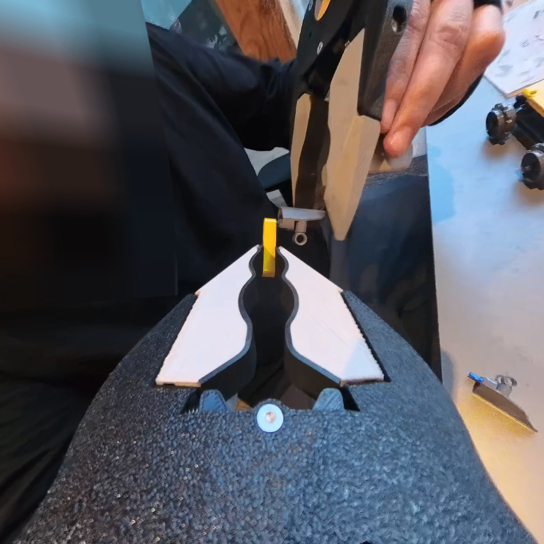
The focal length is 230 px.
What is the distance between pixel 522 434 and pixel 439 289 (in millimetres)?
127

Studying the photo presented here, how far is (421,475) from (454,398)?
21.9cm

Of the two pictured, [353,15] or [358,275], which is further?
[358,275]

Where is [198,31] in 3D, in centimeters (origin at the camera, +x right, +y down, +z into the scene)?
(-96.7, -314.6, 299.0)

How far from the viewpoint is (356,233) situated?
413 millimetres

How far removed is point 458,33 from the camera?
12.0 cm

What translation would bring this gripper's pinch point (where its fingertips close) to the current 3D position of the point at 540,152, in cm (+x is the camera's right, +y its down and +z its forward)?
(25.9, -10.1, 6.7)

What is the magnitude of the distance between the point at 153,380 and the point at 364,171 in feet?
0.44

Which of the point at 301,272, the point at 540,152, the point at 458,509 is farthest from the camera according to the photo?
the point at 540,152

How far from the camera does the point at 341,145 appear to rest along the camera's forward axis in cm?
12.3

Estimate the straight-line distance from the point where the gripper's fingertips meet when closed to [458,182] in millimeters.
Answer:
284

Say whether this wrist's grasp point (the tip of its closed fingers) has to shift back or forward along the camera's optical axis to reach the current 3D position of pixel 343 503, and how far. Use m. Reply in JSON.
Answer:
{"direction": "back", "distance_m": 0.113}

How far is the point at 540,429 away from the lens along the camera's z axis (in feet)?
0.56

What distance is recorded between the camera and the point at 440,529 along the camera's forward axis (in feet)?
0.12

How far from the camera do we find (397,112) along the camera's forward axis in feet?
0.43

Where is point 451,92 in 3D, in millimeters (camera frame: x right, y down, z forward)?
(112, -112, 143)

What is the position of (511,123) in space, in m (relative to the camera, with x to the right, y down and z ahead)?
(0.267, -0.165, 0.254)

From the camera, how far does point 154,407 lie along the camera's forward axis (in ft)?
0.19

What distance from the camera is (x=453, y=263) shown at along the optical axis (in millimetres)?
248

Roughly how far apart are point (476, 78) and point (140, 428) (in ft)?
0.78

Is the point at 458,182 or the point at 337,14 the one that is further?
the point at 458,182

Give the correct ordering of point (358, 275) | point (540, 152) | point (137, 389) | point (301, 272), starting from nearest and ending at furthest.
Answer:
point (137, 389)
point (301, 272)
point (540, 152)
point (358, 275)

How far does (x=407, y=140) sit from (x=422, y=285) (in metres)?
0.29

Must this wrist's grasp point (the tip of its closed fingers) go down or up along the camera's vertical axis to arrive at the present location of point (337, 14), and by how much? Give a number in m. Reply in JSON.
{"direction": "up", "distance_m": 0.126}

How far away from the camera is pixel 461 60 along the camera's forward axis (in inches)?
5.21

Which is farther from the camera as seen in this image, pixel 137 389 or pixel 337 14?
pixel 337 14

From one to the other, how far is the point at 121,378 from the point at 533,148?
1.231 ft
